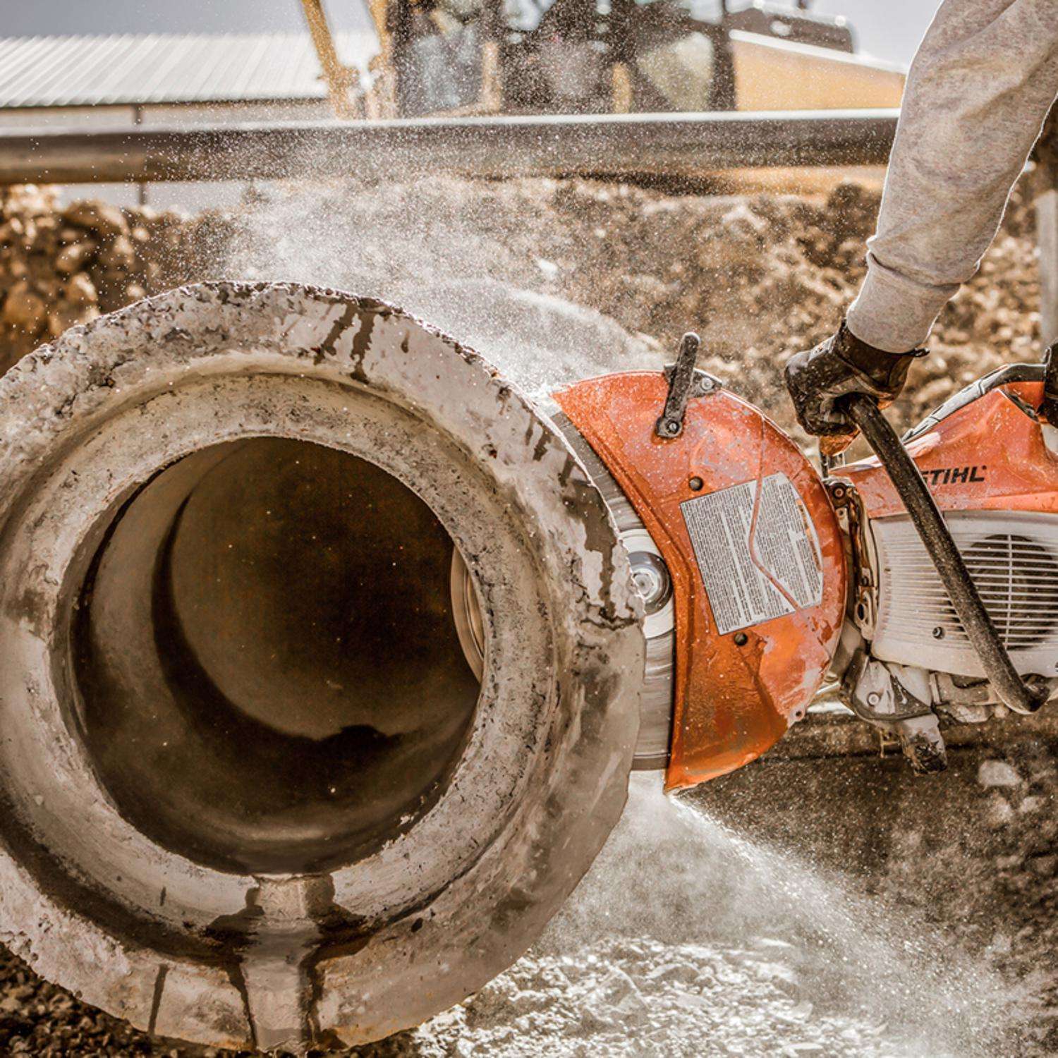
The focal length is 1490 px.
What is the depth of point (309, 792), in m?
1.216
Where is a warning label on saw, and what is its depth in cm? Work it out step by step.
Pixel: (755, 552)
Endpoints: (736, 484), (774, 616)
Size in pixels = sqrt((774 - 736)**2 + (616 - 484)**2) = 137 px
True size ~ 11.2 cm
Depth = focal length * true size / size in pixels = 1490 * 11.2 / 137 = 121.8 cm
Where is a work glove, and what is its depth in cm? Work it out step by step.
Pixel: (842, 380)
Endpoints: (797, 415), (925, 349)
Size in pixels = sqrt((925 - 797)**2 + (415 - 349)**2) = 144 px
True size ~ 12.3 cm
Depth = focal length * true size / size in pixels = 1490 * 12.3 / 144 = 127.3 cm
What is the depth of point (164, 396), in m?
1.036
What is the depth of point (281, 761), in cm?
124.4
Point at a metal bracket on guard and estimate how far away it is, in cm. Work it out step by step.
Pixel: (683, 387)
Endpoints: (666, 440), (697, 336)
Size in pixels = sqrt((697 - 666)**2 + (440 - 336)**2) = 109 px
True size ~ 9.0 cm
Depth = focal length * true size / size in pixels = 1490 * 9.0 / 109 = 123.0 cm
